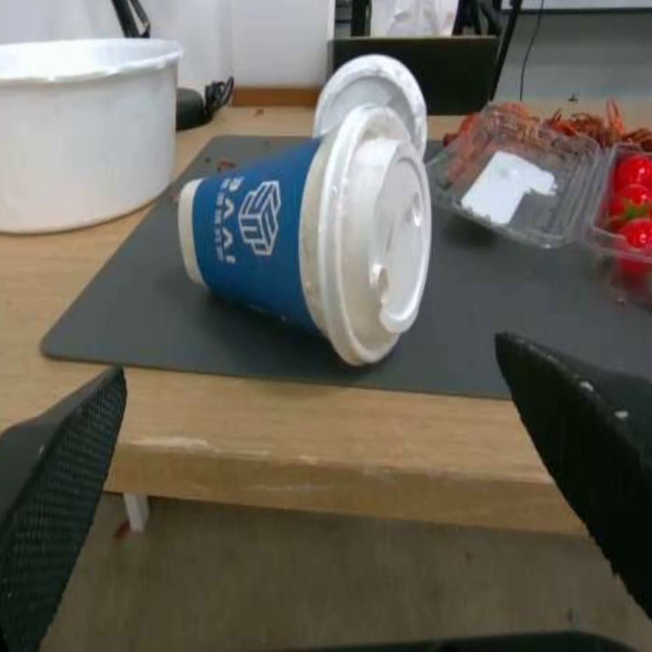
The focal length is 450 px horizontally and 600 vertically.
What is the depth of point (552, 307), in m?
0.263
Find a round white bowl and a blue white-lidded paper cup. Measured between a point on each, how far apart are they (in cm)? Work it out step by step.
Round white bowl: at (51, 134), depth ≈ 32.2 cm
Blue white-lidded paper cup: at (312, 235), depth ≈ 18.5 cm
Difference across the image ≈ 19.1 cm
Depth difference = 32.2 − 18.5 = 13.7 cm
Distance = √(difference across the image² + depth difference²) = √(19.1² + 13.7²) = 23.5 cm
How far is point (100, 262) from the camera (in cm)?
32.5
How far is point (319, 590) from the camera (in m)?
0.985
